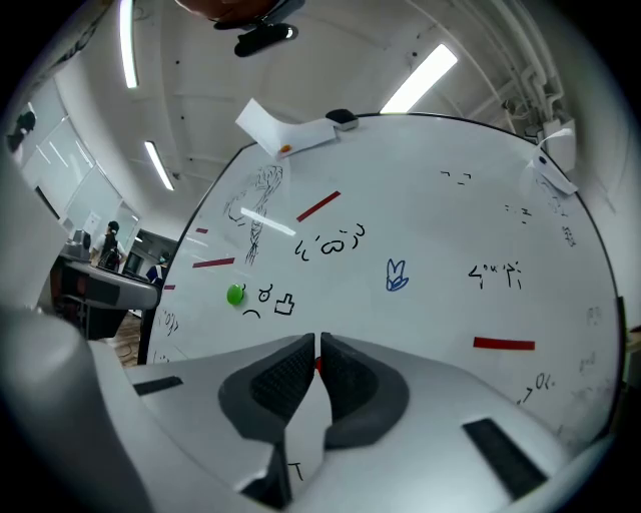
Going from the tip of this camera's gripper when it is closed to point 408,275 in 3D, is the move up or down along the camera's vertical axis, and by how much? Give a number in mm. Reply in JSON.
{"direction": "up", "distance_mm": 34}

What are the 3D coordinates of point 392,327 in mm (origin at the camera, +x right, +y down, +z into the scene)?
(71, 68, 134)

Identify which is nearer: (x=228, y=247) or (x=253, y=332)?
(x=253, y=332)

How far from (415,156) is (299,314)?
1.090 feet

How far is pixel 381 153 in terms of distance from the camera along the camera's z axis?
0.252m

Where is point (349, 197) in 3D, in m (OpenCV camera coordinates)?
(0.044, -0.092, 0.221)

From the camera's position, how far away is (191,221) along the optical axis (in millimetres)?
356

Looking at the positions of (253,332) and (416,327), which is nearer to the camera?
(416,327)

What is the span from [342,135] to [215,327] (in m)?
0.486

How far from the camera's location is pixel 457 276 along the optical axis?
13.2cm

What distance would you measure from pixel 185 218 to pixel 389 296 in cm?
466.7

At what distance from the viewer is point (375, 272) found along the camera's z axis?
0.163 metres

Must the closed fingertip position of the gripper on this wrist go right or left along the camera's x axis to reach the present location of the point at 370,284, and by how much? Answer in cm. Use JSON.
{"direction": "right", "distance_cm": 6.1}

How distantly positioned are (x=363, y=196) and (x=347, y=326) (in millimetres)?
180

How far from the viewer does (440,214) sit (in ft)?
0.550

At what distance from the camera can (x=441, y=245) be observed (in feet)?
0.497

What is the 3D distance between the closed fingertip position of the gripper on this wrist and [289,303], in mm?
74

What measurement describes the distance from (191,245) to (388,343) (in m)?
0.426

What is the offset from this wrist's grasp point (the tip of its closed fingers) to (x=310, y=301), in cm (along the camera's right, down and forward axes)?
(-0.4, -0.4, 6.2)

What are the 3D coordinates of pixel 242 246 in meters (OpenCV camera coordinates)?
(-0.131, -0.019, 0.239)

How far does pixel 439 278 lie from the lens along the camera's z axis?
0.139 m

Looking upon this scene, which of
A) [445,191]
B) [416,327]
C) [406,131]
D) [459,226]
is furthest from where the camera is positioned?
[406,131]

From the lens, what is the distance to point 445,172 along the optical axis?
19.4cm

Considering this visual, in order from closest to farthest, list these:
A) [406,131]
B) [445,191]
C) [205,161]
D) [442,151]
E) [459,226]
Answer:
1. [459,226]
2. [445,191]
3. [442,151]
4. [406,131]
5. [205,161]

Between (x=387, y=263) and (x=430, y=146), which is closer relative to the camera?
(x=387, y=263)

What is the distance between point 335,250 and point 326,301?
63mm

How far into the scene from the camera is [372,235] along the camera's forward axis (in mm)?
183
